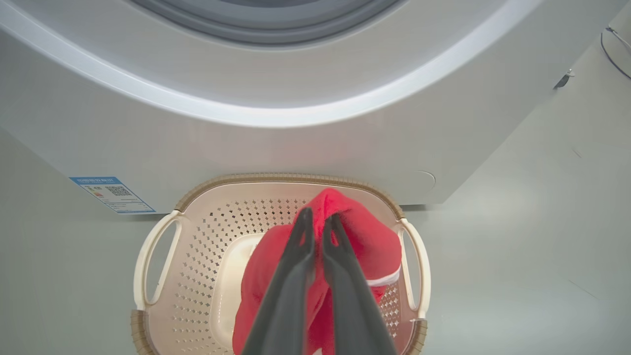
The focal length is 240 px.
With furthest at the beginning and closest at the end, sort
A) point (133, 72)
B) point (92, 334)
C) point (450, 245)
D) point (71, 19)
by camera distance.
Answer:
point (450, 245) > point (92, 334) > point (133, 72) > point (71, 19)

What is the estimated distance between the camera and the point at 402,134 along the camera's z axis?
10.77 inches

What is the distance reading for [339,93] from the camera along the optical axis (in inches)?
9.46

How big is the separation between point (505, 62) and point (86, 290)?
1.977 feet

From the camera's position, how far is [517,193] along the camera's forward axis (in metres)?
0.511

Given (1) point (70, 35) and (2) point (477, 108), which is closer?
(1) point (70, 35)

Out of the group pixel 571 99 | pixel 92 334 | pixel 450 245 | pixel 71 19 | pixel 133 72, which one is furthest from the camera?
pixel 571 99

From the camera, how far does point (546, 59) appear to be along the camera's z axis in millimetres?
204

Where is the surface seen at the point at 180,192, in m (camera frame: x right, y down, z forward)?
(-0.193, 0.001, 0.347)

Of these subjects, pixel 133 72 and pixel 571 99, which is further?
pixel 571 99

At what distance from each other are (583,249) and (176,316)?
70.9cm

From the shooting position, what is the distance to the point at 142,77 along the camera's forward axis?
21.5 centimetres

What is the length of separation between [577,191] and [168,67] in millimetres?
816

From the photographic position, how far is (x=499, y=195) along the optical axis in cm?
50.3

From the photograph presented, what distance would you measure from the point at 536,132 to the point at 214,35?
80.4cm

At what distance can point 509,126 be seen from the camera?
0.278 metres

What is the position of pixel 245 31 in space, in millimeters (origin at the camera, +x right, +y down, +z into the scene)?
(-55, -127, 188)

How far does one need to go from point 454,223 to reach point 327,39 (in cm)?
40.9

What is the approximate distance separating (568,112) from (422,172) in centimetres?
73.1

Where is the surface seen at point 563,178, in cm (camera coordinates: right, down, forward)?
(59.2, -3.1, 55.1)

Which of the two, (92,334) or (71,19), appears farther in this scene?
(92,334)

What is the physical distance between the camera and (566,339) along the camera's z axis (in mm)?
356

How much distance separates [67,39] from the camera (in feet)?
0.596
